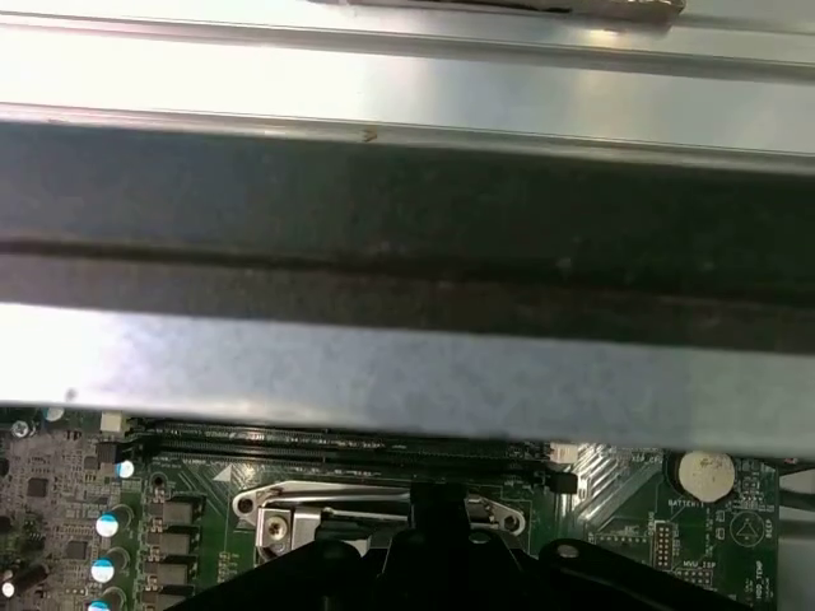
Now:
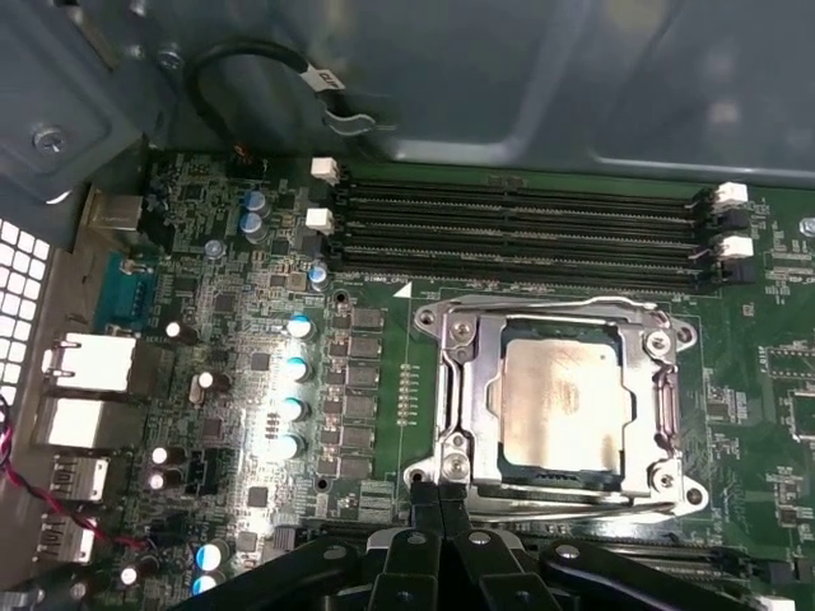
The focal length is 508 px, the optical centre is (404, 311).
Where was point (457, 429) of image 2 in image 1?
out of view
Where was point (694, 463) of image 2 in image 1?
out of view
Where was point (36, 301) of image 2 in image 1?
out of view
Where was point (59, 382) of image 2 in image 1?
out of view
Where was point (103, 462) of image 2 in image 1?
out of view
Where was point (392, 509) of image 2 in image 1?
out of view
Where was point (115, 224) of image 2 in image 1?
out of view
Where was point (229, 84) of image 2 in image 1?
out of view
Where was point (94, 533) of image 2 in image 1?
out of view
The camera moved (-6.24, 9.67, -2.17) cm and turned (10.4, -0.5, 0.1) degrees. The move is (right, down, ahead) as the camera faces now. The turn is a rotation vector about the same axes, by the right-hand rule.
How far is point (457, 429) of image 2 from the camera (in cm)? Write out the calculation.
Same point in image 1: out of view, so can't triangulate
Depth by eye ≈ 17.2 cm
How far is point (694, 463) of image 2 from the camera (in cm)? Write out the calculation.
Same point in image 1: out of view, so can't triangulate
Depth by eye ≈ 17.3 cm
